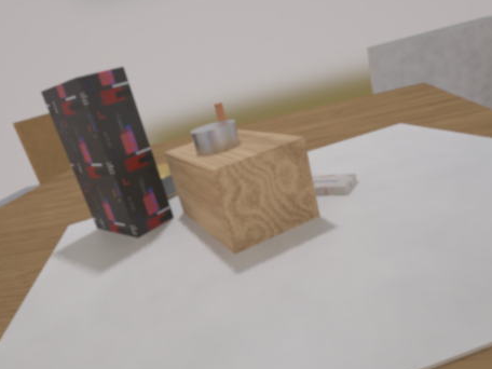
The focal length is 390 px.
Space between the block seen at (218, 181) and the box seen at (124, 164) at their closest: 1.3 cm
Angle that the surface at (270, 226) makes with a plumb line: 0 deg
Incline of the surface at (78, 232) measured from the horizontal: 0 deg
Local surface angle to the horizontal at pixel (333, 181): 1 deg
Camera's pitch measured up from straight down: 73 deg
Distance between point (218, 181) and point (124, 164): 14.0 cm
